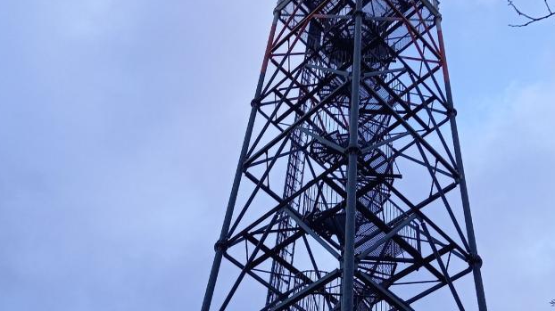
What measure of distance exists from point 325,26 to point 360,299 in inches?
283

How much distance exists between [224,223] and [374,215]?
2746mm

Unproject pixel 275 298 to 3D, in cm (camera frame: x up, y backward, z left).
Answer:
(-266, -1278, 3)

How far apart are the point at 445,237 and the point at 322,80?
4.18m

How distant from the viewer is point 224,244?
12031 mm

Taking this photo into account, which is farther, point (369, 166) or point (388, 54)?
point (388, 54)

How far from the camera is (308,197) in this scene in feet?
43.2

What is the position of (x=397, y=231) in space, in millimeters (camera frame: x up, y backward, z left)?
(-1212, -10847, -1924)

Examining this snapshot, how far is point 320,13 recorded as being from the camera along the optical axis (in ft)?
54.7

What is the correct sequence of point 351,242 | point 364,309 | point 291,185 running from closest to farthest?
point 351,242
point 364,309
point 291,185

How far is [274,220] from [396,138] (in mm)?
2675

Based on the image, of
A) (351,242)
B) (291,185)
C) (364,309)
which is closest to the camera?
(351,242)

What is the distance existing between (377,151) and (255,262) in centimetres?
314

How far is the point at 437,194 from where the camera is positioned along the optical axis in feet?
41.0

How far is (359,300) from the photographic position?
1146 cm

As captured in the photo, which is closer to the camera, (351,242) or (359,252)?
(351,242)

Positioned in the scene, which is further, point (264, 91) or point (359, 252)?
point (264, 91)

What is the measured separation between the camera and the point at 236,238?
1213 cm

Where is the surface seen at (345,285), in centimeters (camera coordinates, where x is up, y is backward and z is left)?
(-169, -888, -89)

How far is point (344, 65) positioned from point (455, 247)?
15.8ft

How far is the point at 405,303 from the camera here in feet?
33.5

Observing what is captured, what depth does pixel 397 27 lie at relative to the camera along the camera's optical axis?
1618cm

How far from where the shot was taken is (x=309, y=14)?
52.5 ft
